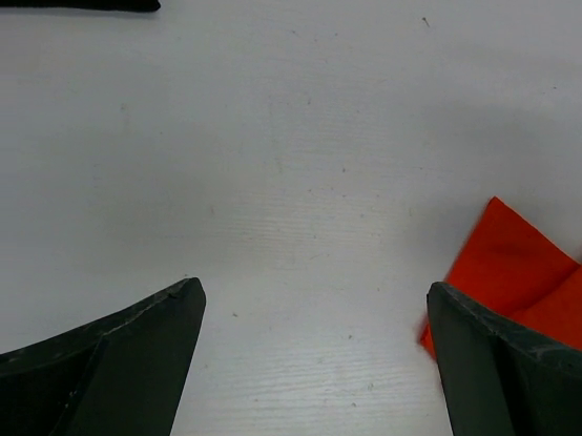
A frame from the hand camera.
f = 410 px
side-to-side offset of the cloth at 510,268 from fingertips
Right by 17.3 cm
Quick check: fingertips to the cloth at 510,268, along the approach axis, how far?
14.4 cm
